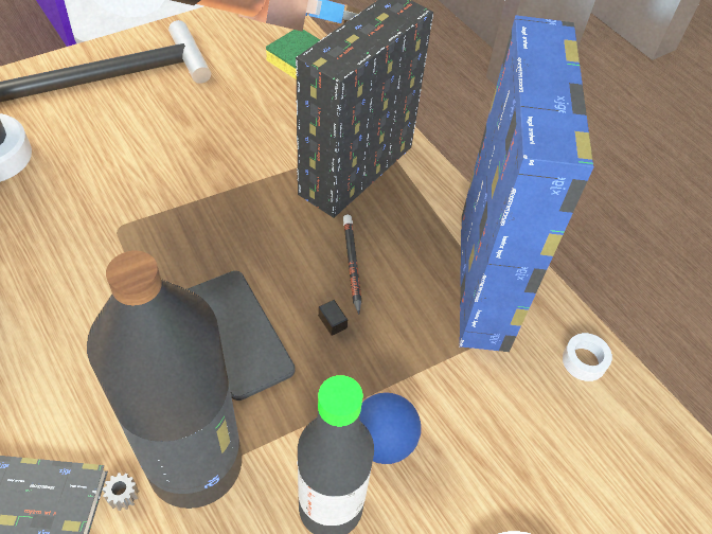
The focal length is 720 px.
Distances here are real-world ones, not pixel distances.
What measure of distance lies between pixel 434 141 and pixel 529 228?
5.544 ft

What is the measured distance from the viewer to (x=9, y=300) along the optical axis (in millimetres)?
789

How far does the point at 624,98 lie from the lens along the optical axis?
8.021 ft

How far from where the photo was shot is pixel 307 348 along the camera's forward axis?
2.538ft

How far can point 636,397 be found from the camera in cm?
75.9

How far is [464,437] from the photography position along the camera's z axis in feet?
2.372

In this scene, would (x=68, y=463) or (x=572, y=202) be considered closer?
(x=572, y=202)

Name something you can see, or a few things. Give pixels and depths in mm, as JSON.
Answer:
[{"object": "box", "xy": [359, 101], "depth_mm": 768}, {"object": "bottle", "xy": [166, 381], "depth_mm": 480}, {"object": "block", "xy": [333, 317], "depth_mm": 774}, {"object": "pen", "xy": [352, 263], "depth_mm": 830}]

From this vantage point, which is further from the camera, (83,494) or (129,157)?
(129,157)

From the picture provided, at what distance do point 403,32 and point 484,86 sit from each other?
1750mm

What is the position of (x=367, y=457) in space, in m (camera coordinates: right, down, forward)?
(0.009, 0.145, 0.550)

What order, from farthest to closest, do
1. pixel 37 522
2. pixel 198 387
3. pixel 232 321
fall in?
pixel 232 321
pixel 37 522
pixel 198 387

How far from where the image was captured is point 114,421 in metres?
0.715

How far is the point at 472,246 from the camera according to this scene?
773mm

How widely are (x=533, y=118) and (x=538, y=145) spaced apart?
31 millimetres

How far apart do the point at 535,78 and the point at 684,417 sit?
399 mm

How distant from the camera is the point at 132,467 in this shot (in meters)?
0.689

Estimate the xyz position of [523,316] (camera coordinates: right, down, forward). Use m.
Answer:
(0.170, 0.050, 0.724)
